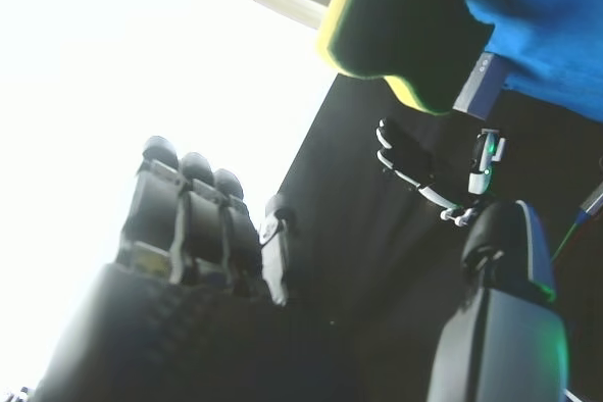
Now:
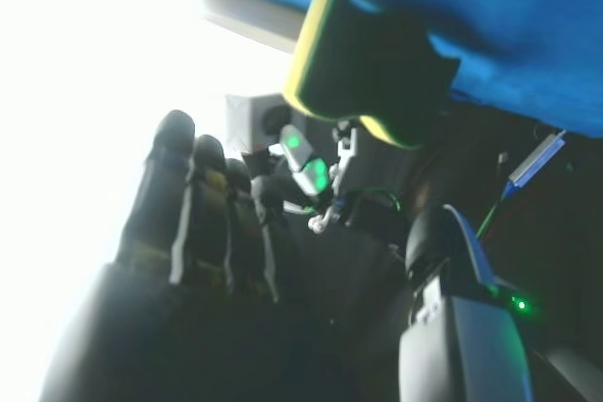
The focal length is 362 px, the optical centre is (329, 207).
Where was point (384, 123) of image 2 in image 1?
[413, 86]
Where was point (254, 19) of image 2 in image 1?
out of view
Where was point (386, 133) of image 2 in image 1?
[414, 96]
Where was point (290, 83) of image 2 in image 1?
[322, 36]
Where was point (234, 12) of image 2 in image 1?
out of view
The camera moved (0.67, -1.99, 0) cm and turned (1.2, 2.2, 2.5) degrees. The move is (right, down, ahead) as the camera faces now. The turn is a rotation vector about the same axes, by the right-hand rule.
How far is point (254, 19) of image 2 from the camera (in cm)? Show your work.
In image 1: out of view, so can't triangulate
Depth ≈ 24.9 cm
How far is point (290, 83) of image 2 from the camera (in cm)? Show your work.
In image 1: (322, 36)
Lens distortion: small
Without the rotation = (322, 36) rotated by (-1.2, -2.2, -2.5) degrees = (301, 46)
Shift in y = 46 − 83 = -37 px
Pixels from centre = 46 − 207 = -161 px
Depth = (focal length × move down − pixels from centre × move ahead) / shift = (362 × (-1.99) − (-161) × 0) / (-37) = (-720.38 − 0) / (-37) = -720.38 / (-37) = 19.5 cm
